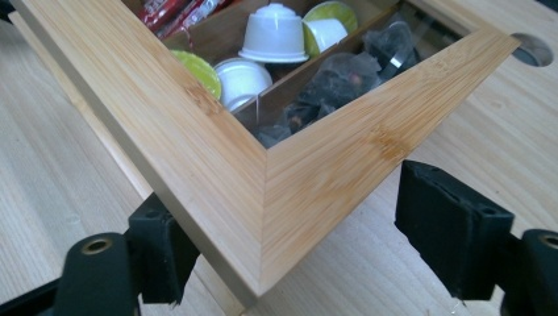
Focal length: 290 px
> please estimate depth for the surface at x=438, y=146
roughly 9.6 inches
> distance from camera to the pods located at x=274, y=33?
roughly 7.6 inches
> How far apart are the surface at x=338, y=198 and the pods located at x=274, y=33 in real space, point to point?
roughly 5.9 inches
> distance from camera to the surface at x=365, y=82?
roughly 7.1 inches
> Less than 12 inches between the lens and the surface at x=334, y=21?
yes
> Need to know if the surface at x=388, y=98 is further from the camera than the surface at x=338, y=198.
yes
> Camera distance of the surface at x=104, y=21?
roughly 3.6 inches
> Can you tell how far the surface at x=98, y=241 is from the camera?
roughly 2.5 inches
